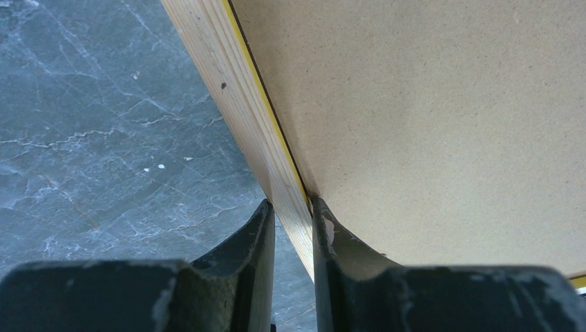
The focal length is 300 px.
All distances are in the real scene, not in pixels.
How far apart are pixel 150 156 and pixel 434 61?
0.13m

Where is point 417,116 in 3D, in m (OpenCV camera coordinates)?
(0.054, -0.023, 0.135)

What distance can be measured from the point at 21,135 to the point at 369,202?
6.44 inches

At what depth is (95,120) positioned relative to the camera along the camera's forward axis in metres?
0.12

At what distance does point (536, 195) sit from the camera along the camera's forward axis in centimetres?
17.8

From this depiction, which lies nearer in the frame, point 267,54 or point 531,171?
point 267,54

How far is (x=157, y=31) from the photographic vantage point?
0.332ft

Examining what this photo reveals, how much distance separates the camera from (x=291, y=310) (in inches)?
9.40

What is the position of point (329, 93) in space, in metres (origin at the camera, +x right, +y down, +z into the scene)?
(0.013, -0.030, 0.123)

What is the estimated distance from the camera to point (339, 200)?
0.537ft

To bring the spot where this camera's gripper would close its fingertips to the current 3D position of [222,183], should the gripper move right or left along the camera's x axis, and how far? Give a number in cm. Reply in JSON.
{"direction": "left", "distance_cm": 3.6}

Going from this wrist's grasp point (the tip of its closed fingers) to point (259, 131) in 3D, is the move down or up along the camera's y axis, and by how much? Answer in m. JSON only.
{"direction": "up", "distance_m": 0.033}

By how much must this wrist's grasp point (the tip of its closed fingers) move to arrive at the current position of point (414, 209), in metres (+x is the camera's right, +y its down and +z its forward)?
(0.071, 0.006, 0.026)

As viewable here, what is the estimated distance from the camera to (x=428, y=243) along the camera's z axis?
0.649 feet

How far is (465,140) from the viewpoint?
0.481 ft

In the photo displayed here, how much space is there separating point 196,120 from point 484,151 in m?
0.14

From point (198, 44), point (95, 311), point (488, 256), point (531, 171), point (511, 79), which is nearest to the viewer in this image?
point (95, 311)

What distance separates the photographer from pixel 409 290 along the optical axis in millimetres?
32

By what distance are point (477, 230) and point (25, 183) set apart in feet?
0.83

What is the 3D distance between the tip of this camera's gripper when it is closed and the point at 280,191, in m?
0.01

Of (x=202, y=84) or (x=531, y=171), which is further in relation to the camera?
(x=531, y=171)

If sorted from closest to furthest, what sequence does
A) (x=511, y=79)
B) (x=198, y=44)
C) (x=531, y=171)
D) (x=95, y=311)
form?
(x=95, y=311), (x=198, y=44), (x=511, y=79), (x=531, y=171)

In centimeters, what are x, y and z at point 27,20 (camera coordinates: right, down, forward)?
(-8.7, -4.7, 9.5)

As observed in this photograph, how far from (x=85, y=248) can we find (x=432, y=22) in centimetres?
21.1

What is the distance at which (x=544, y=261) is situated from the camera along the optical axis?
22.7 cm

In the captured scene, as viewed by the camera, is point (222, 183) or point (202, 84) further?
point (222, 183)

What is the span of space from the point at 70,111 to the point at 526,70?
188 millimetres
